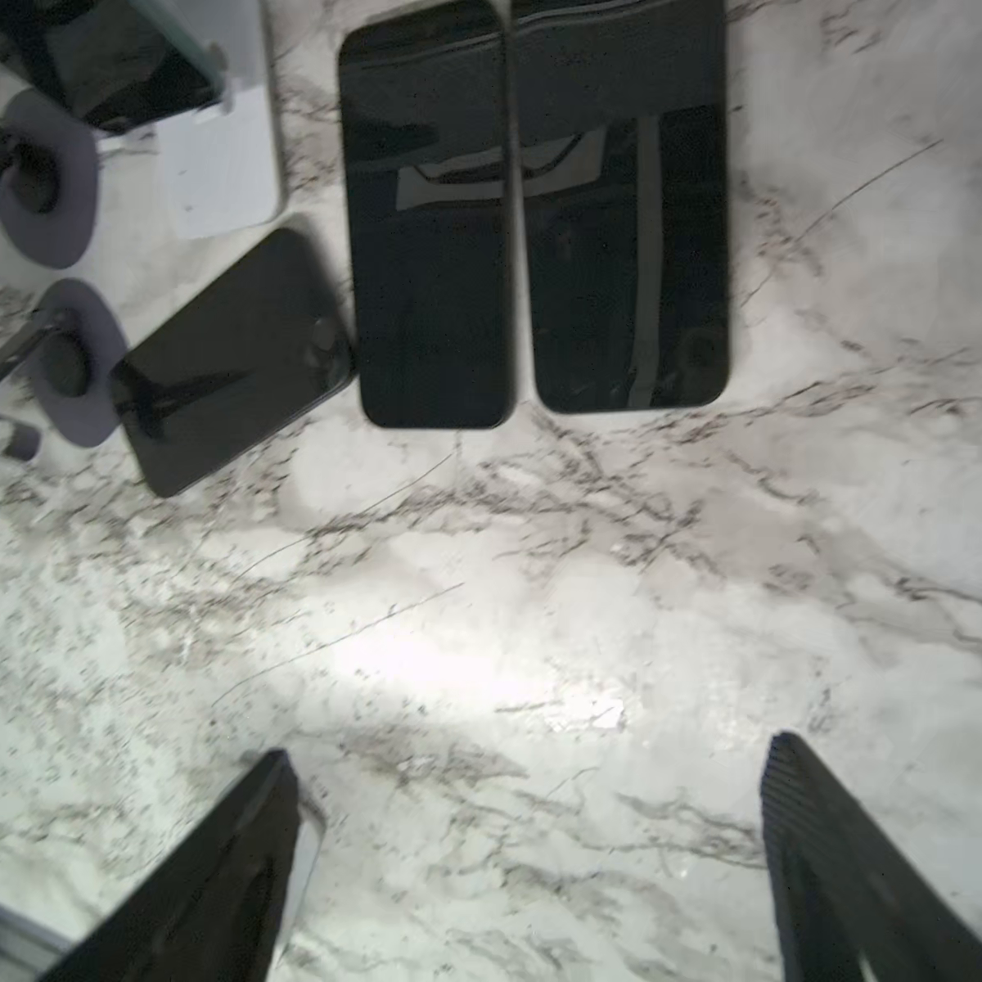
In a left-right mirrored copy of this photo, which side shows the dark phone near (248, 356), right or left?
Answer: Right.
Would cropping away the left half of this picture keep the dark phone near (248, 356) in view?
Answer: No.
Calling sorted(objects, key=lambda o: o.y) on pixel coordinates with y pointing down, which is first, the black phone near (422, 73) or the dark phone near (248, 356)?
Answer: The black phone.
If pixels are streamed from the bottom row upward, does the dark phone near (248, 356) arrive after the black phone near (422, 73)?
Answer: No.
